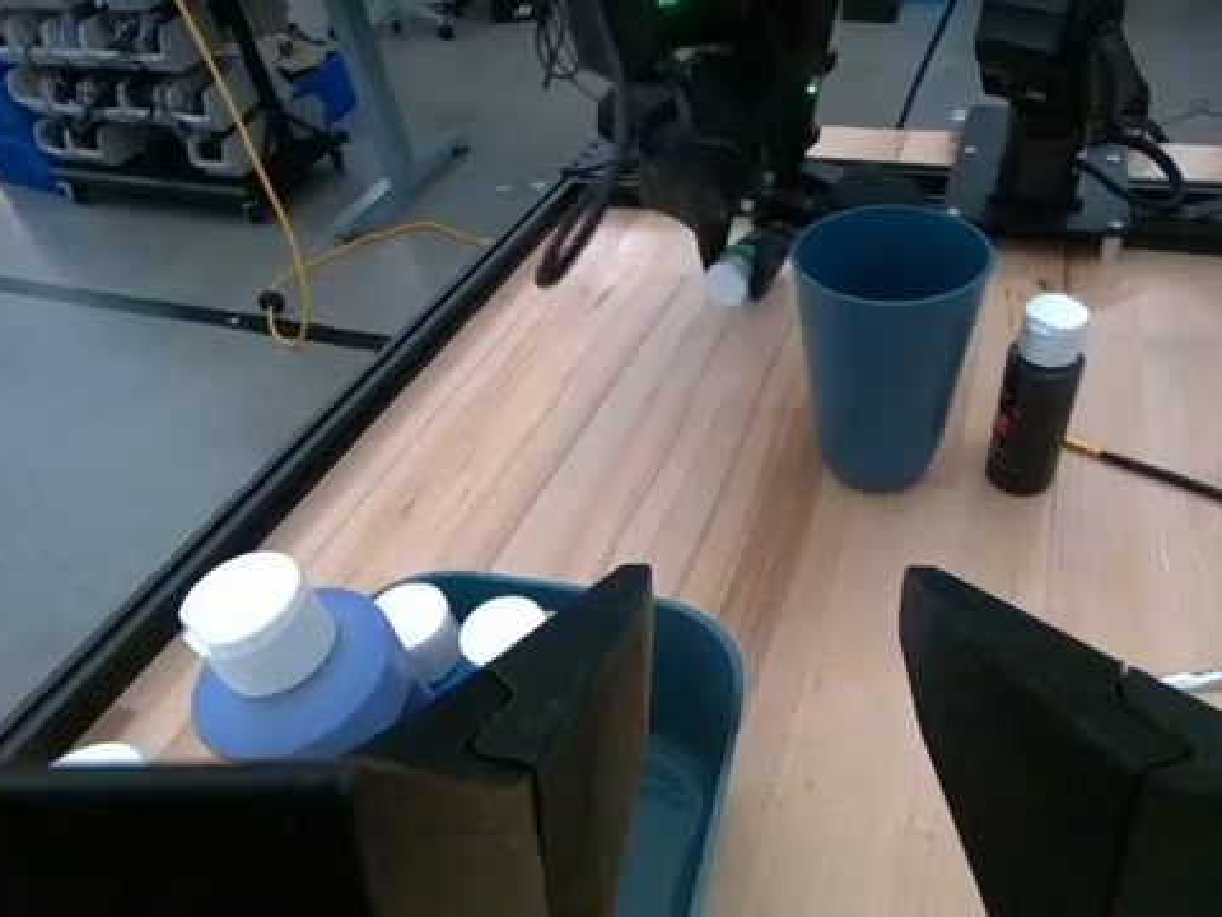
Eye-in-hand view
1. Using pixel coordinates with the origin at the top-left corner, does the dark paint bottle at (1047,352) have a smaller x value than the slim blue bottle at (306,686)?
A) no
B) yes
A
2. If the dark paint bottle at (1047,352) were pushed straight toward the slim blue bottle at (306,686), which way would it move from the camera's view, right or left?
A) right
B) left
B
